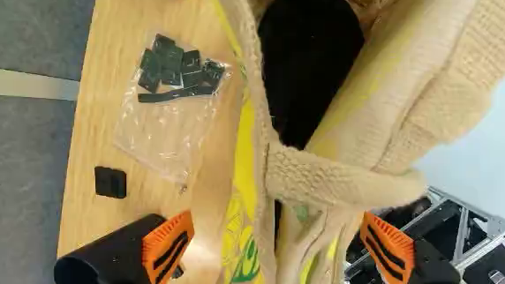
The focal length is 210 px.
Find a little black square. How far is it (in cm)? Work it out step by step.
Pixel: (110, 183)
Opposite edges: (95, 182), (126, 182)
Size in pixels = 126 - 95 = 31 px
Physical size: about 6.4 cm
Depth = focal length * physical size / size in pixels = 210 * 6.4 / 31 = 43.4 cm
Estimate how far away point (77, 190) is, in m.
0.449
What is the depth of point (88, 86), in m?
0.397
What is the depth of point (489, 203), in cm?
100.9
